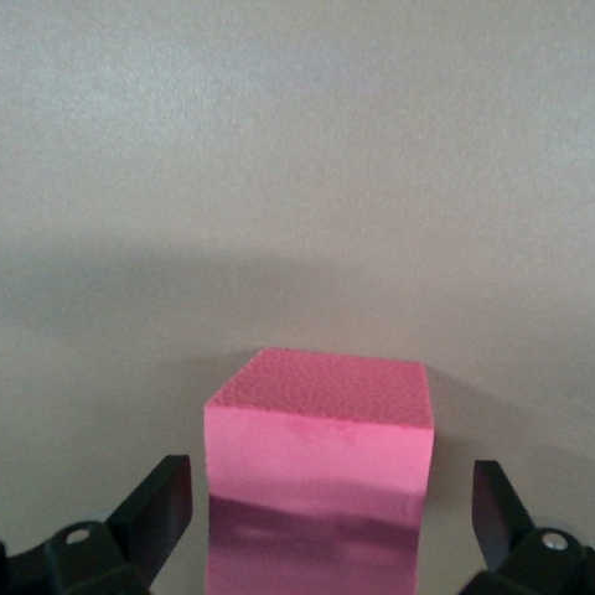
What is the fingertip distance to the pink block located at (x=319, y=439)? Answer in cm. About 4.9 cm from the pink block located at (x=319, y=439).
